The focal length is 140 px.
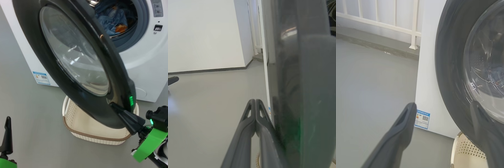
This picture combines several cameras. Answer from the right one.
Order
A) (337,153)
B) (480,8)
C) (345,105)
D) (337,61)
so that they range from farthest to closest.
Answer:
(337,61), (345,105), (337,153), (480,8)

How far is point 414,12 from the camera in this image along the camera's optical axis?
1.053m

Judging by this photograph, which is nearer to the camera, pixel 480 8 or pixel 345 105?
pixel 480 8

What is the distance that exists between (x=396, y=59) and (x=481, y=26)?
0.998 meters

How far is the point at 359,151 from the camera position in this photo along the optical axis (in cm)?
57.2

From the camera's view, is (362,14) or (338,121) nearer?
(338,121)

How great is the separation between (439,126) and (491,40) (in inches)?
16.36

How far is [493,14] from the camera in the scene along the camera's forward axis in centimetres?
31.8

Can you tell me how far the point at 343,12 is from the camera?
1.272 m

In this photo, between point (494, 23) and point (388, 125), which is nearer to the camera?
point (494, 23)

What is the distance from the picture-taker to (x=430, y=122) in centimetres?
60.1

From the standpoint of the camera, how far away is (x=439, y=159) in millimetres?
546

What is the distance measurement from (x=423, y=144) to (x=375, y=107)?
337 mm

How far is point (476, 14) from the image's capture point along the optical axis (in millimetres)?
317

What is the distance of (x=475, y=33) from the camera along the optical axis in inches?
14.19

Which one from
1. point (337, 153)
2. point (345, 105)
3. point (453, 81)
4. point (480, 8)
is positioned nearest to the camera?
point (480, 8)

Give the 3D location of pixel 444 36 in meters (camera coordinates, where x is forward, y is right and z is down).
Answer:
(0.358, 0.065, -0.129)

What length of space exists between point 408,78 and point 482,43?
728 mm

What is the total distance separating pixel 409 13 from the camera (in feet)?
3.531

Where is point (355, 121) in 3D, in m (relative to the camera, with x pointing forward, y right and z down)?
(0.694, -0.297, 0.174)

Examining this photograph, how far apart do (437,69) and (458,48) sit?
0.092 m

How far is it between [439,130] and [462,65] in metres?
0.339

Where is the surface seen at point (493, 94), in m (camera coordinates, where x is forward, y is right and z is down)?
(0.447, 0.261, 0.039)
